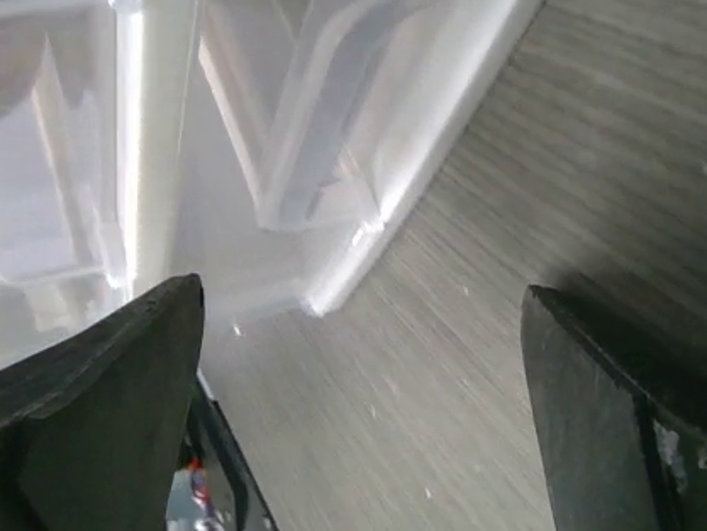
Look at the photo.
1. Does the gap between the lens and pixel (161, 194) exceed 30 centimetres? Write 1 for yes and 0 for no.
0
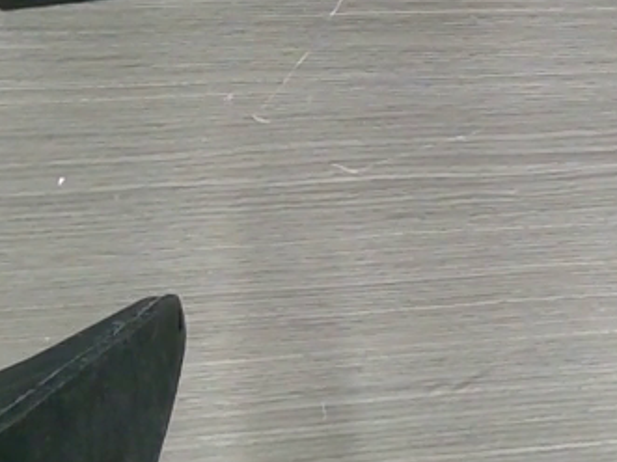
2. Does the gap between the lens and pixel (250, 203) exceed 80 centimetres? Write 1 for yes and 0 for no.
0
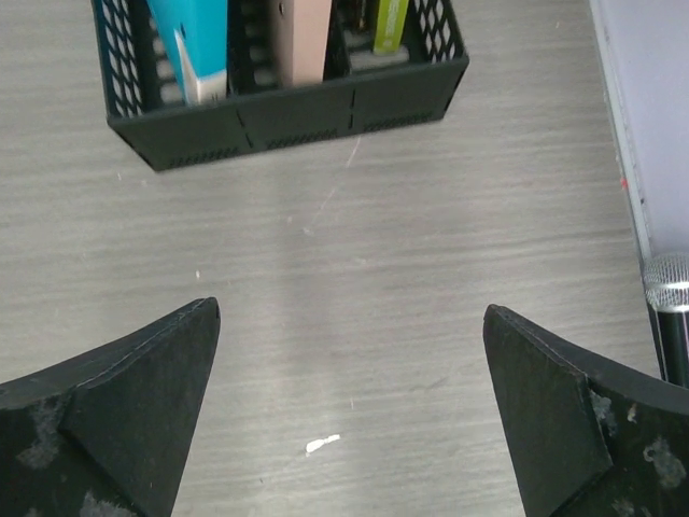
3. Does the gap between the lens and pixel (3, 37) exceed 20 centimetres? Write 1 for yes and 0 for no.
1
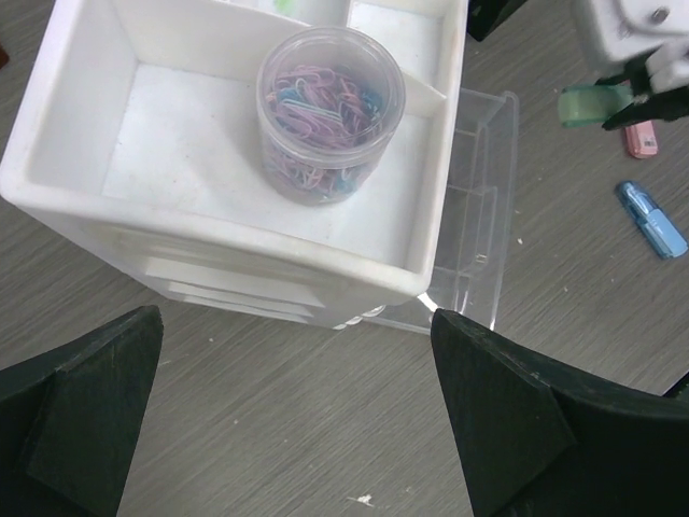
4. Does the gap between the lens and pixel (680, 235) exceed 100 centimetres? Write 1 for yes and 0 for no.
0
